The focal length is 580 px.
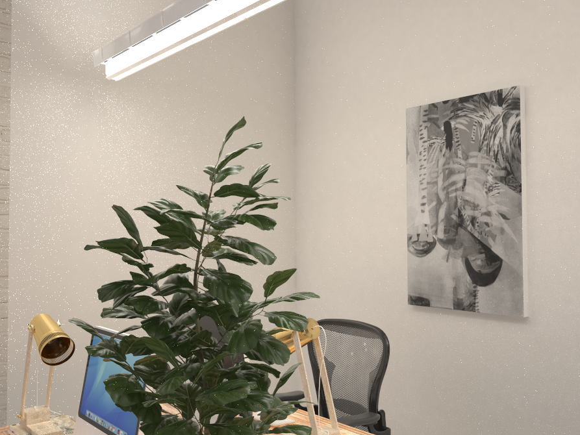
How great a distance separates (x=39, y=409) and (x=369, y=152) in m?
2.40

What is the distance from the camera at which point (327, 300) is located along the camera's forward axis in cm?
404

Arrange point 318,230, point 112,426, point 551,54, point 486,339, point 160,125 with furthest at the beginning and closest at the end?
1. point 318,230
2. point 160,125
3. point 486,339
4. point 551,54
5. point 112,426

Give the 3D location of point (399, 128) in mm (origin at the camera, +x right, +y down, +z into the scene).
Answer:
(684, -556, 3573)

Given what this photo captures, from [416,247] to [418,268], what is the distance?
0.42ft

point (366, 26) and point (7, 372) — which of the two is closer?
point (7, 372)

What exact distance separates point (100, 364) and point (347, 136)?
2.39 metres

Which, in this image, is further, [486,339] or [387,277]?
[387,277]

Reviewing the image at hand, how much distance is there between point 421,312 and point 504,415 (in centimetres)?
72

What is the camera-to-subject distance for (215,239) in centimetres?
122

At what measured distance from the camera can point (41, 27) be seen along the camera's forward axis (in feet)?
10.4

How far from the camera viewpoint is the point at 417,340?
344cm

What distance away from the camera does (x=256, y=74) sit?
4.11m

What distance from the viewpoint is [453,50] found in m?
3.28

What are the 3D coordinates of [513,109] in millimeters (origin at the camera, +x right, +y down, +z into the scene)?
(1152, -558, 2947)

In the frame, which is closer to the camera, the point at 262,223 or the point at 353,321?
the point at 262,223

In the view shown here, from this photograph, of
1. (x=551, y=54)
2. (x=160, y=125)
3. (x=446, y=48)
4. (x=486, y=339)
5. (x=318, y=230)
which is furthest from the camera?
(x=318, y=230)

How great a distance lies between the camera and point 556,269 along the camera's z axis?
9.23 feet

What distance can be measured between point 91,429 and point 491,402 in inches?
81.5

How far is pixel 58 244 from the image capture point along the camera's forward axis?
3190 millimetres

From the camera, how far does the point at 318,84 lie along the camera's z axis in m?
4.14

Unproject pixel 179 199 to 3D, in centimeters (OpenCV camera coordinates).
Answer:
(-70, -11, 368)

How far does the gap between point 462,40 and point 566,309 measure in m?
1.56
